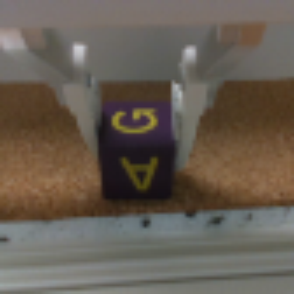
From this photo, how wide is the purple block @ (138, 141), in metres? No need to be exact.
About 0.03 metres.
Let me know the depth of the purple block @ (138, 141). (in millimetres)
About 162 millimetres.
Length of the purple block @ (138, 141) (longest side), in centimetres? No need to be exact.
About 5 centimetres.
